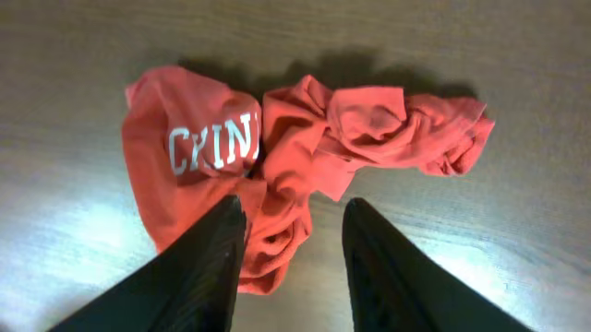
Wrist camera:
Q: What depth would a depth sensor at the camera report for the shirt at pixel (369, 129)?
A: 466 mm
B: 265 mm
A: B: 265 mm
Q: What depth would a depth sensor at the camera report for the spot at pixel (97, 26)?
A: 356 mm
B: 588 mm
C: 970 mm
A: A: 356 mm
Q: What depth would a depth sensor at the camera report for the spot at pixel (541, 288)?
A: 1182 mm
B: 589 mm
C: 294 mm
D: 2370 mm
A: C: 294 mm
